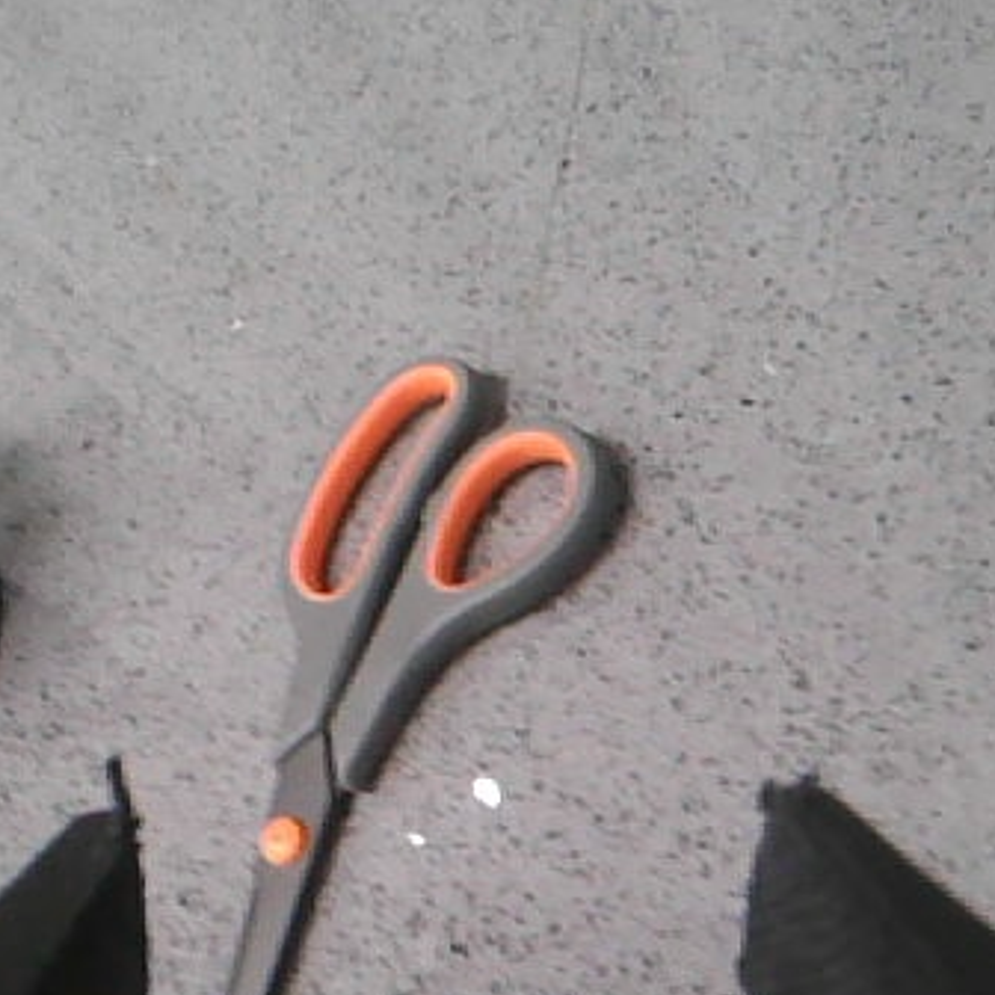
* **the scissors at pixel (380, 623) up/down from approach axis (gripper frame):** 0.066 meters down
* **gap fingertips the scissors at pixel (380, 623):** 0.207 meters
